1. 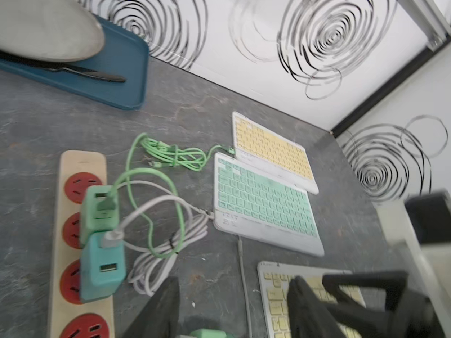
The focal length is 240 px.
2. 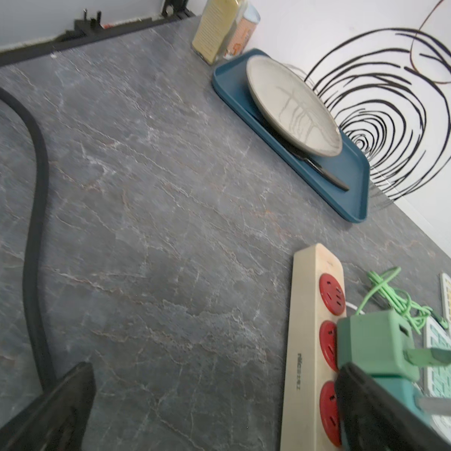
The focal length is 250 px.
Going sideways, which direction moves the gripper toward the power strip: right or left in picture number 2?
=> right
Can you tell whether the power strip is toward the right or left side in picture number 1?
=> left
